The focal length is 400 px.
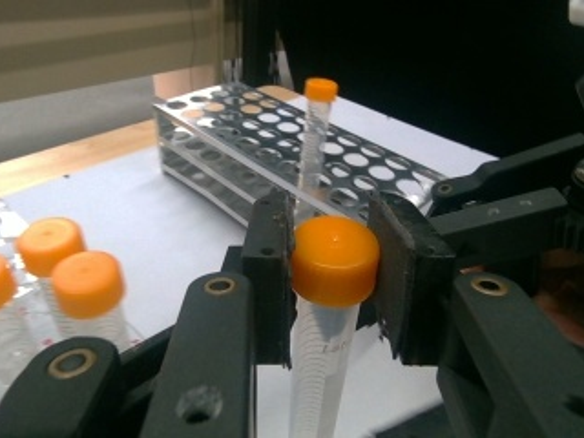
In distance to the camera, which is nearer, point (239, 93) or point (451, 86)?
point (239, 93)

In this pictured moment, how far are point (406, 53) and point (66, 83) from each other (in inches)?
46.01

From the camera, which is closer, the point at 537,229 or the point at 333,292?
the point at 333,292

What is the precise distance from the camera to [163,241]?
12.48 inches

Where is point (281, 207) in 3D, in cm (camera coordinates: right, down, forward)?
(-0.3, -0.3, 10.2)

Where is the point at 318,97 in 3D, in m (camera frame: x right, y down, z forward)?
(0.017, -0.081, 0.263)

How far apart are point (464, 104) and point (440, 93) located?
7.5 cm

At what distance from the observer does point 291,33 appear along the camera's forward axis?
1.451m

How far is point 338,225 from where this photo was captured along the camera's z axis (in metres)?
0.110

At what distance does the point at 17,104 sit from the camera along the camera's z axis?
2095 mm

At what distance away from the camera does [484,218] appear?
0.126 metres

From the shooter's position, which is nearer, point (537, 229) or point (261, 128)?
point (537, 229)

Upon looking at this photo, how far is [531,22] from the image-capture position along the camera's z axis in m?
0.880

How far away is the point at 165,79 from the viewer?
2156mm

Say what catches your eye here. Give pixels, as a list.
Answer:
- clear plastic tube (320, 364)

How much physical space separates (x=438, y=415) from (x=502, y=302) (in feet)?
0.118

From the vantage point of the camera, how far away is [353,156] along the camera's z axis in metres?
0.303

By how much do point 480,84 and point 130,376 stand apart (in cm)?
114.2
